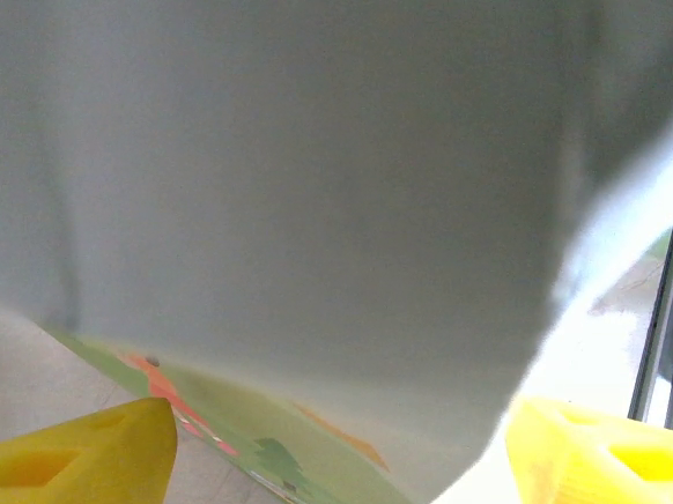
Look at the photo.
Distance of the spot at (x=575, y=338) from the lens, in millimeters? approximately 280 mm
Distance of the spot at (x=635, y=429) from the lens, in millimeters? approximately 74 mm
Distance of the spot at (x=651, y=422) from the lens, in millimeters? approximately 252 mm
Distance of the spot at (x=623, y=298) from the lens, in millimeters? approximately 295 mm
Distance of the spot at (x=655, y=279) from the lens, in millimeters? approximately 303 mm
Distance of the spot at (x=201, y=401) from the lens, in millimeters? approximately 95 mm
